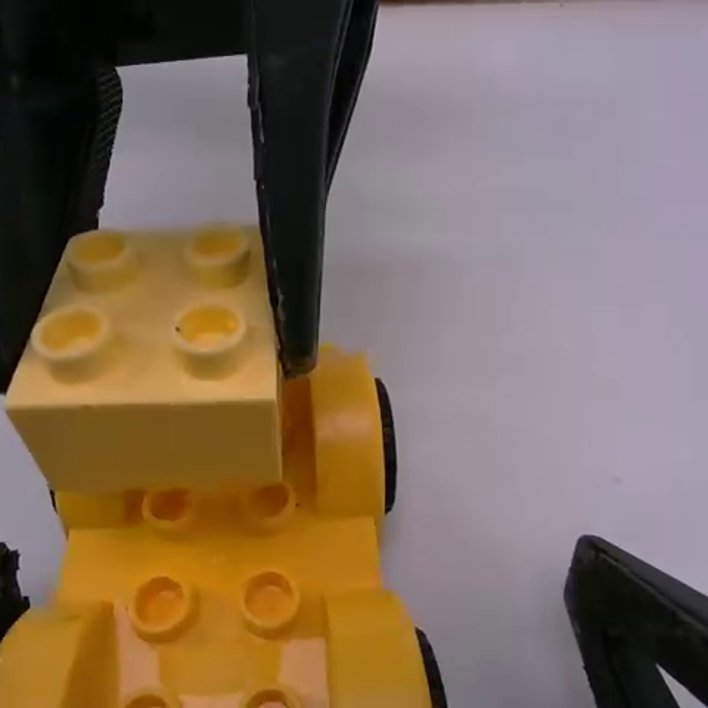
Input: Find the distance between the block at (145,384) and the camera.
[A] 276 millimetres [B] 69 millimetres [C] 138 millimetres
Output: [B]
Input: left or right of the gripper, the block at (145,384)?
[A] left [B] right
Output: [A]
